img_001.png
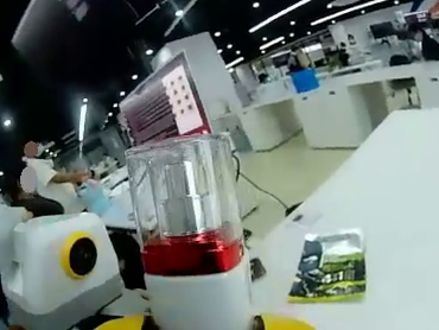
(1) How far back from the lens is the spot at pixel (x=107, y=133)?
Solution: 176.4 inches.
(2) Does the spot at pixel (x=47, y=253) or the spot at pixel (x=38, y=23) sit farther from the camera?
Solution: The spot at pixel (x=38, y=23).
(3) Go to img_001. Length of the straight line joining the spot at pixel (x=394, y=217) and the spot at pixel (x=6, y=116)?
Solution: 176.2 inches.
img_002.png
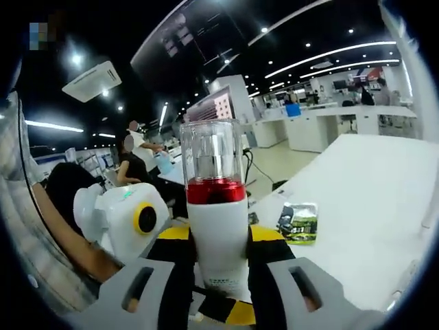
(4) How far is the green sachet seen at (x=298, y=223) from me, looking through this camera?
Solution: 12.5 inches.
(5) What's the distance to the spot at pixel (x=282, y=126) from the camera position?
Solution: 140.0 inches.
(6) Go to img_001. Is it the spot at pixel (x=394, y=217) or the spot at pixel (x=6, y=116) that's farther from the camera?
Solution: The spot at pixel (x=6, y=116).
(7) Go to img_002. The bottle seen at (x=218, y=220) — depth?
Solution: 3.2 inches.
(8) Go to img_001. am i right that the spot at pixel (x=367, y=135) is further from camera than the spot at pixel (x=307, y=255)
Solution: Yes.
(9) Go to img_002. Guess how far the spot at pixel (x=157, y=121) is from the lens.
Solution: 172.9 inches.
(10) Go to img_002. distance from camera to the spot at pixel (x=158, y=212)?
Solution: 4.4 inches.
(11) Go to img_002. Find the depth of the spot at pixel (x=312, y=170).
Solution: 21.4 inches.
